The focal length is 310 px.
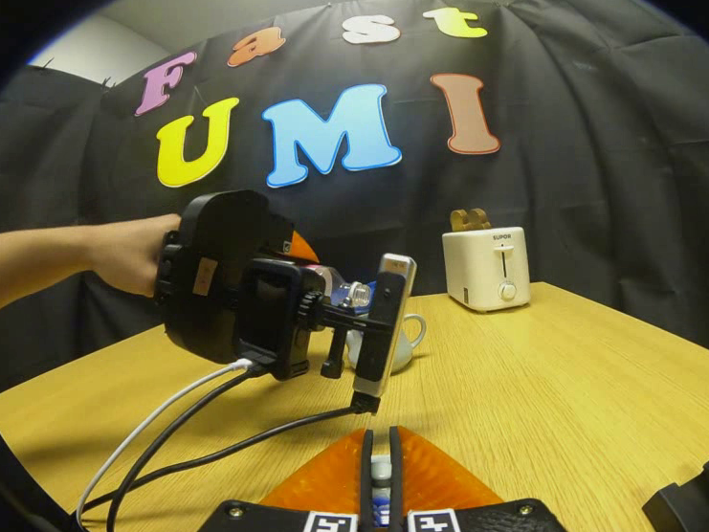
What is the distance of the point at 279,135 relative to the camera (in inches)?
28.17

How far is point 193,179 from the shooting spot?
74.3cm

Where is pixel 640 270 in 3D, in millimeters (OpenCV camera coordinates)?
(630, -15, 458)

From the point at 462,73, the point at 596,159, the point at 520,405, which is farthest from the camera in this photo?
the point at 462,73

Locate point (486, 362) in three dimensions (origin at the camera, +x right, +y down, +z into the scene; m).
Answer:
(0.142, 0.115, 0.291)

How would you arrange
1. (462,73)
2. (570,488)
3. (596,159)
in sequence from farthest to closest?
(462,73), (596,159), (570,488)

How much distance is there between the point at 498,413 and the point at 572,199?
670 millimetres

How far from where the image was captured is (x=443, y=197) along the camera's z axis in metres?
0.68

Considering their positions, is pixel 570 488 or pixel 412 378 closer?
pixel 570 488

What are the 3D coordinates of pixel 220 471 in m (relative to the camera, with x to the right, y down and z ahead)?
(-0.105, 0.167, 0.162)

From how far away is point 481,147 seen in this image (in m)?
0.67

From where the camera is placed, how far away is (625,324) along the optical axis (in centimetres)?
28.9

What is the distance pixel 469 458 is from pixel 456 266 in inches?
17.59

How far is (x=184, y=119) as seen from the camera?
0.76 meters

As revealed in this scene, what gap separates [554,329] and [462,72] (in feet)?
2.61

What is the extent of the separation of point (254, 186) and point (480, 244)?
555mm

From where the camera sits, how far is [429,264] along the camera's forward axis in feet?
2.27

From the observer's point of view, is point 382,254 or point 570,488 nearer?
point 570,488

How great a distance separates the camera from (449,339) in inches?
15.10

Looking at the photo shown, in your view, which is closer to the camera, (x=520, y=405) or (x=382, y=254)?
(x=520, y=405)

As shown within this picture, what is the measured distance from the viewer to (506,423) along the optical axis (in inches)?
6.98

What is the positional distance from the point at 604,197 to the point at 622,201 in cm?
6.5

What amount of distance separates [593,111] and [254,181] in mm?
925
